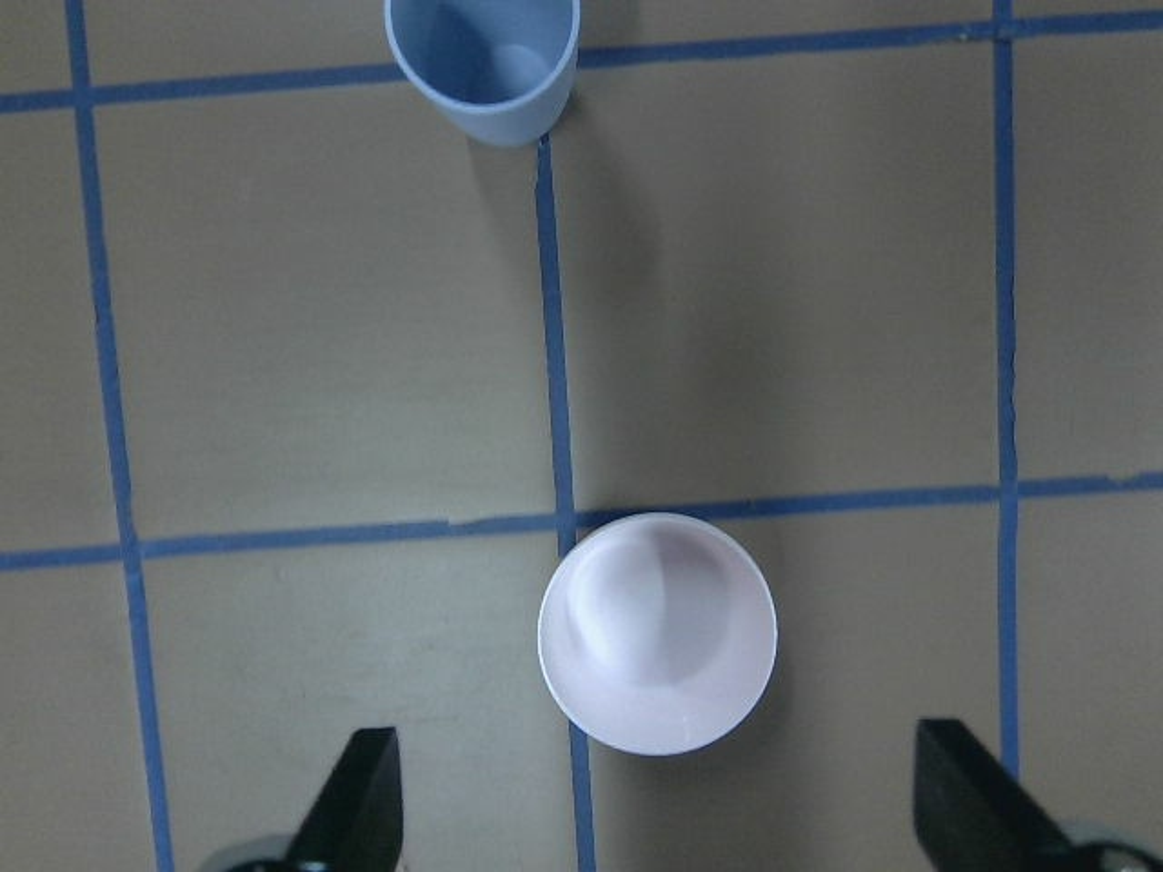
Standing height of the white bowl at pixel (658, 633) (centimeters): 4
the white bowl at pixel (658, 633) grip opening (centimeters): 12
